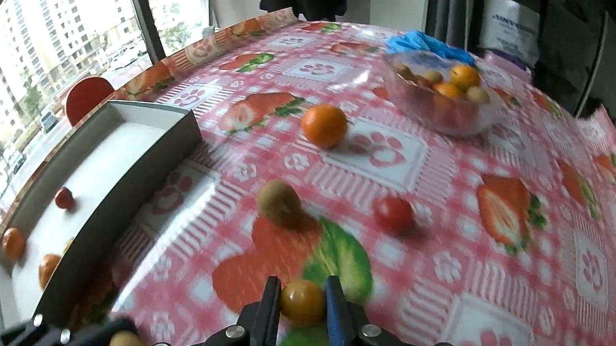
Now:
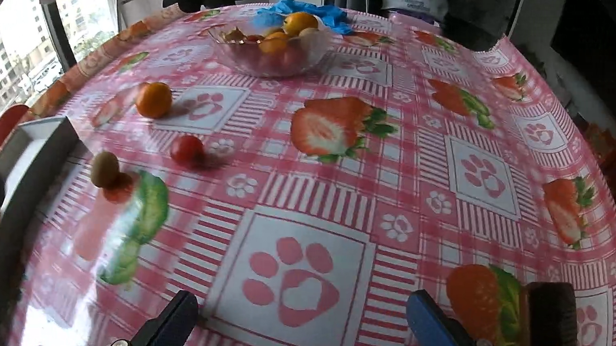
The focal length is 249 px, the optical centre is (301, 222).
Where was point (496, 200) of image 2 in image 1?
[597, 295]
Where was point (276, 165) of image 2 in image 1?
[474, 249]
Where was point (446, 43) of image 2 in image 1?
[555, 108]
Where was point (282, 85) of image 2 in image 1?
[454, 145]
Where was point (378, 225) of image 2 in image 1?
[537, 318]
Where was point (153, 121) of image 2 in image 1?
[321, 151]
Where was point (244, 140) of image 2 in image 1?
[439, 210]
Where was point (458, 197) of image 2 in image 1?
[578, 293]
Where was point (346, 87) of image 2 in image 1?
[508, 165]
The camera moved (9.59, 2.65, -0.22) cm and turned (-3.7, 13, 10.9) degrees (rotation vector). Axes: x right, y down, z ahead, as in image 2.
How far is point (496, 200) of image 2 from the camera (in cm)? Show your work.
Match in image 1: (597, 295)
Lens distortion: too large to triangulate
Estimated depth ~ 15.0 cm
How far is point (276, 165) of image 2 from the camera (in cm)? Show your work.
Match in image 1: (474, 249)
Lens distortion: too large to triangulate
Estimated depth ~ 15.6 cm
